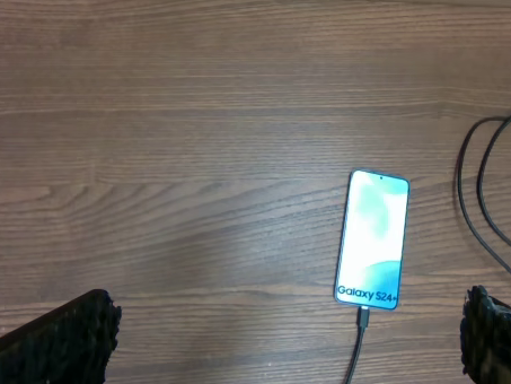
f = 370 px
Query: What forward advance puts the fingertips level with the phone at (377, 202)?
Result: 0.319 meters.
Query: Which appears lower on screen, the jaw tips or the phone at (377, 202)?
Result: The jaw tips.
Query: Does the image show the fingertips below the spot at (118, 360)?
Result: No.
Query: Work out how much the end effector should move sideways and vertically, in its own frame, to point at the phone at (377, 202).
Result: 0.101 meters to the right / 0.147 meters down.
